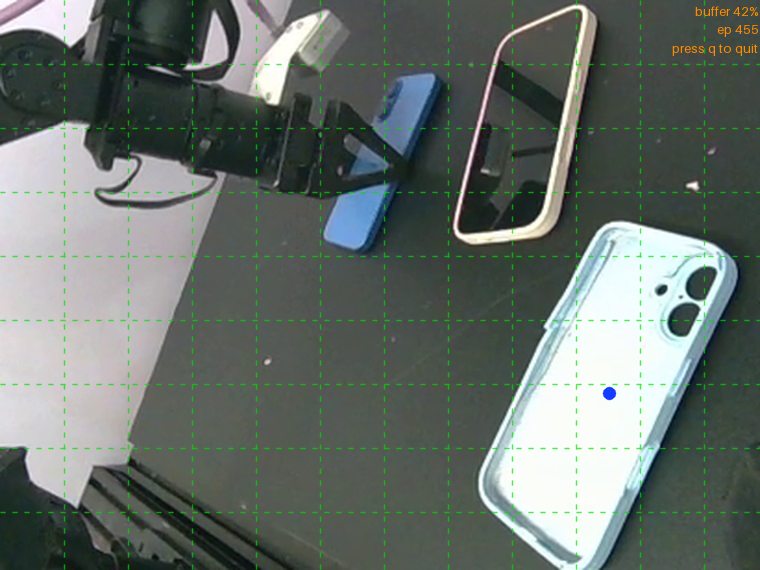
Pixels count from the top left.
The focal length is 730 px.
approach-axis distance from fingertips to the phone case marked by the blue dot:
192 mm
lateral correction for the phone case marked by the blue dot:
right 103 mm
